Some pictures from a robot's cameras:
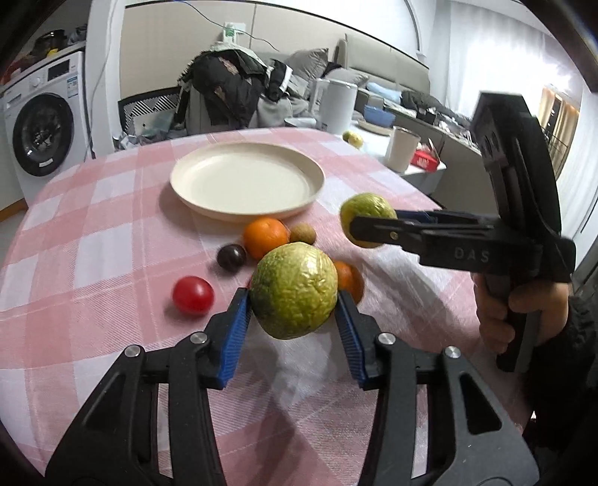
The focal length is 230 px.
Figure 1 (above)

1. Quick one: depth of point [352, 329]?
~3 in
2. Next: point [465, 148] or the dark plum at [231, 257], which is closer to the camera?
the dark plum at [231, 257]
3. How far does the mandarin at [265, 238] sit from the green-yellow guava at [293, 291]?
~4 in
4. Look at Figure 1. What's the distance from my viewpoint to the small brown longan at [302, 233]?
~9 in
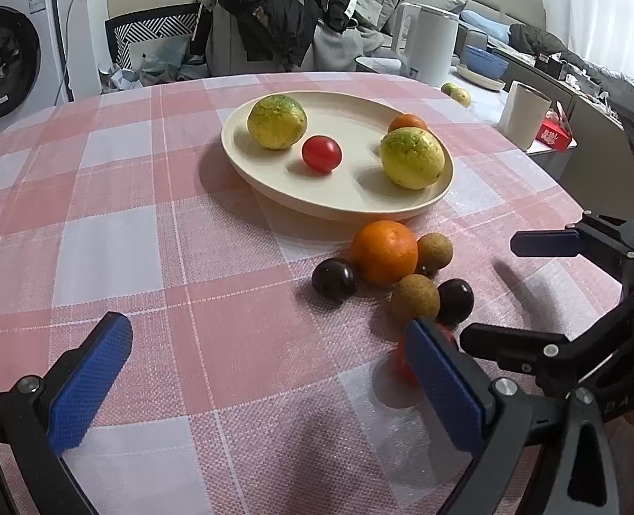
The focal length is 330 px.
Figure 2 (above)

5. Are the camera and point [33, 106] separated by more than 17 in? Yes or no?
yes
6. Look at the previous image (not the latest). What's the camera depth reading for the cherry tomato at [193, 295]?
~6 in
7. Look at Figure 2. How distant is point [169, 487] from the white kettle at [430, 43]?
~38 in
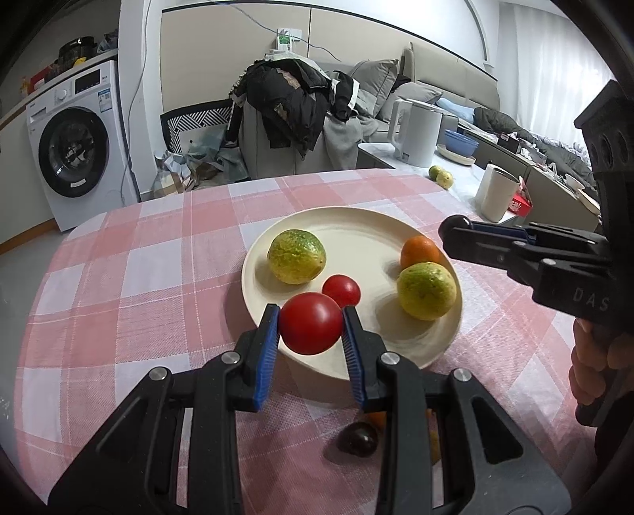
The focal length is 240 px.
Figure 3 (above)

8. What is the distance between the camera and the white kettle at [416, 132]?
~27 in
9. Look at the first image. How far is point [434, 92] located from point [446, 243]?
~156 in
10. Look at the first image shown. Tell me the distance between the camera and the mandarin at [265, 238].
~8 in
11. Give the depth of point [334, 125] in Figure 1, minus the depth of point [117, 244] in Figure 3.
23 in
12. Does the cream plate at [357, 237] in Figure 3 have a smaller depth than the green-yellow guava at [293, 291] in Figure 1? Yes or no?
no
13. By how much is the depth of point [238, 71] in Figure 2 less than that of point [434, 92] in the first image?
62 in
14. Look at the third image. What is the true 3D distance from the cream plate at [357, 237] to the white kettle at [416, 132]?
~25 in
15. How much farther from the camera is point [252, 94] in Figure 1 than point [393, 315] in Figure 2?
33 in
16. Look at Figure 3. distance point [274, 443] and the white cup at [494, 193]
~27 in
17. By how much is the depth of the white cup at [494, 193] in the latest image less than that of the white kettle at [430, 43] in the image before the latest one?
8 in
